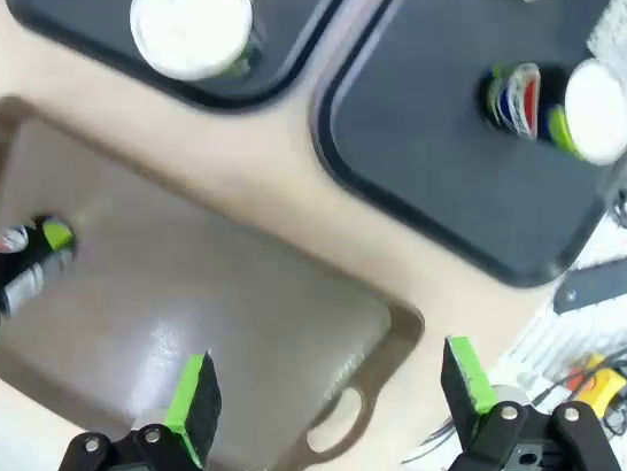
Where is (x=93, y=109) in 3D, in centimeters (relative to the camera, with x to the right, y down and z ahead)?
(-16.1, -9.3, 26.8)

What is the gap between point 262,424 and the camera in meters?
0.374

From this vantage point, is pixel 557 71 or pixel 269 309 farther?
pixel 269 309

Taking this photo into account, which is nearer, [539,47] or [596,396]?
[539,47]

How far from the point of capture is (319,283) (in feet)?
1.059

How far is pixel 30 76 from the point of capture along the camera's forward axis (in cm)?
25.3

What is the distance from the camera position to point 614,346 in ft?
1.855

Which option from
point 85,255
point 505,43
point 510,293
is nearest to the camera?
point 505,43

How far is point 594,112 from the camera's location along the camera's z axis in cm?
17.0

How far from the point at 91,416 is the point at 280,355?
0.213m

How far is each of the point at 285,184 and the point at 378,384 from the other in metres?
0.185

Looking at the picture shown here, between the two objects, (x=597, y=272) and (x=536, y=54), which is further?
(x=597, y=272)

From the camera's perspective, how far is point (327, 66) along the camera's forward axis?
268 mm

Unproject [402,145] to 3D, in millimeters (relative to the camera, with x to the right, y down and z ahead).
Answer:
(64, -64, 289)

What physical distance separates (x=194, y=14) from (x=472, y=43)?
208 millimetres

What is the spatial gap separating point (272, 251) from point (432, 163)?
0.444ft

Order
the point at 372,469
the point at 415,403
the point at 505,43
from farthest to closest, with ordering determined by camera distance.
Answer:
the point at 372,469
the point at 415,403
the point at 505,43

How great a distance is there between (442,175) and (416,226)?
4.3 cm

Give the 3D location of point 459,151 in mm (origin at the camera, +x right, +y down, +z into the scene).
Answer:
(109, -62, 292)

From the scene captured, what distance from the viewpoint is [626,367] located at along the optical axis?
1.816ft

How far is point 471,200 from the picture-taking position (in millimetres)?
306

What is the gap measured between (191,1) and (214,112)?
0.130 metres

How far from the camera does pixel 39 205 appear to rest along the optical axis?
11.30 inches
